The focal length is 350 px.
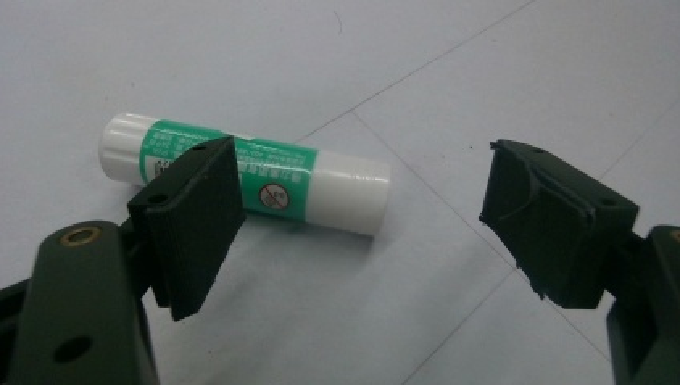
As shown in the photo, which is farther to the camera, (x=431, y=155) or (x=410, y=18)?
(x=410, y=18)

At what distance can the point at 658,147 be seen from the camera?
0.158 meters

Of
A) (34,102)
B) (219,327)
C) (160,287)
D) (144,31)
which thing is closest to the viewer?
(160,287)

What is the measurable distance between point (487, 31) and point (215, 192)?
0.175 m

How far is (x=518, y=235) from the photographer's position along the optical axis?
0.093 metres

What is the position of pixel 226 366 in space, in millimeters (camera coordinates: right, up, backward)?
(-35, -53, -107)

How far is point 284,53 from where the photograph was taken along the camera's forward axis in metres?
0.171

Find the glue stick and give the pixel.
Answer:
(244, 173)

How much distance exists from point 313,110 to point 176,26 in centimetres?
8.7

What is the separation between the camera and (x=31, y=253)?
119mm

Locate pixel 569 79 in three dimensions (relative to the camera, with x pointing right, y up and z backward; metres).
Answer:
(0.116, 0.057, -0.176)

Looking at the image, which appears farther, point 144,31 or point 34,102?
point 144,31

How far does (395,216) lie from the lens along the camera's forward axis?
0.134 metres

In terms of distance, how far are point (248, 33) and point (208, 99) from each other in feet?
0.153

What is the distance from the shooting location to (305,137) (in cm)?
14.8

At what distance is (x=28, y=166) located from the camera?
5.28 inches

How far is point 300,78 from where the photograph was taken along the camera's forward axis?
16.5cm

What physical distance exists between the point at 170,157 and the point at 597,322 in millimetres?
155
